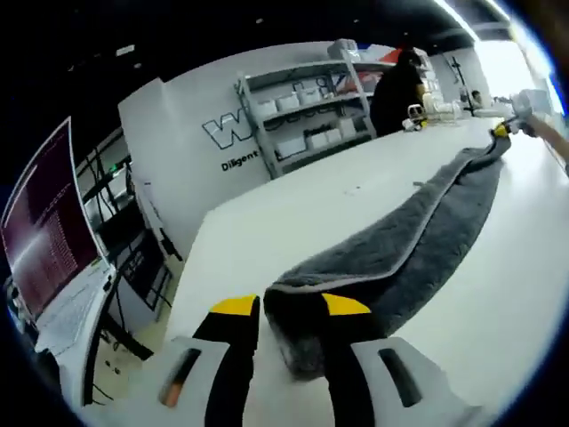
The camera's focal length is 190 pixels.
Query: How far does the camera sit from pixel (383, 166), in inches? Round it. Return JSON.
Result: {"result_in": 21}
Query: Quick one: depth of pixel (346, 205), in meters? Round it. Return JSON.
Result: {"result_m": 0.39}
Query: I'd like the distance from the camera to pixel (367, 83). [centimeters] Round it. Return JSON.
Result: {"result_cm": 237}
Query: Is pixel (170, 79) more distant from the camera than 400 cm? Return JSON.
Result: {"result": false}
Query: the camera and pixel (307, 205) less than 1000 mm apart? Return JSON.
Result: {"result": true}
